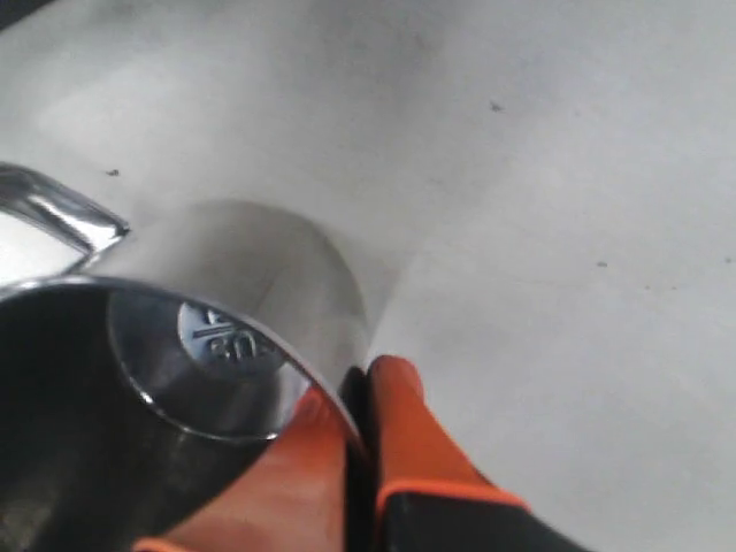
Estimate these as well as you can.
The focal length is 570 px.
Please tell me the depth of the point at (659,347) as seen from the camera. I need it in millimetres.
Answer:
About 151 mm from the camera.
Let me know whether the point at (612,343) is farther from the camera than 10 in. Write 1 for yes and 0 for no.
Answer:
0
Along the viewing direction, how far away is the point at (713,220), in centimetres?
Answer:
Maybe 14.0 cm.
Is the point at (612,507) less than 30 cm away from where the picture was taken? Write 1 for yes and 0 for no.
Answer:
1
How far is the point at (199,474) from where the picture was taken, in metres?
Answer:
Roughly 0.145 m from the viewpoint.
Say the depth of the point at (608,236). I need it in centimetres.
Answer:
Roughly 14.5 cm.
